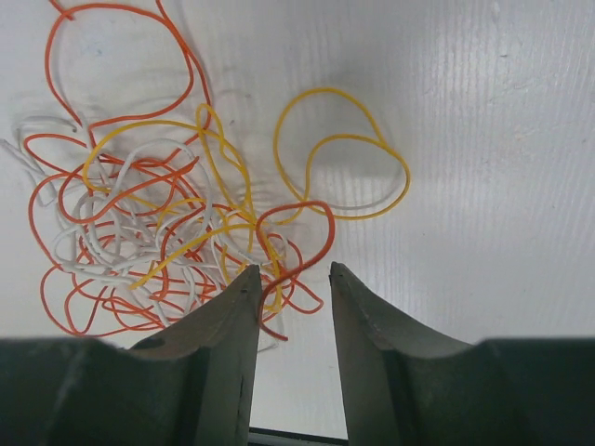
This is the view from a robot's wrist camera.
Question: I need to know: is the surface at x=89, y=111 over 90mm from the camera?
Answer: yes

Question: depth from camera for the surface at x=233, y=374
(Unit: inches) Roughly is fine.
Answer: 3

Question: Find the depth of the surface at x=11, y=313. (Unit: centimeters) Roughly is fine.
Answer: 31

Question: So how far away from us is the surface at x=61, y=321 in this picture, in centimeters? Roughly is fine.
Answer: 30

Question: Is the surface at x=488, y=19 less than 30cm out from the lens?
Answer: yes

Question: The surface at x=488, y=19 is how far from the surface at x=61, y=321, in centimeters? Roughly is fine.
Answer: 35

